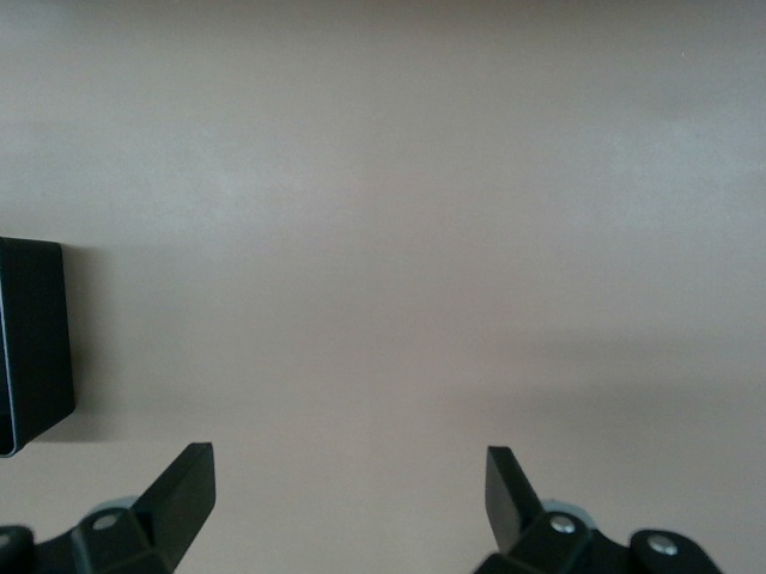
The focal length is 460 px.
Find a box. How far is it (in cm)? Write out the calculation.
Position in the image: (30, 340)
Edges: (37, 240), (37, 435)
Size in pixels = 435 - 240 = 195 px
Real size ≈ 22.0 cm
Depth = focal length * real size / size in pixels = 460 * 22.0 / 195 = 51.9 cm
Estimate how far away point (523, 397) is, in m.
0.563
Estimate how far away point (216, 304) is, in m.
0.568
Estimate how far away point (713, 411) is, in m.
0.556
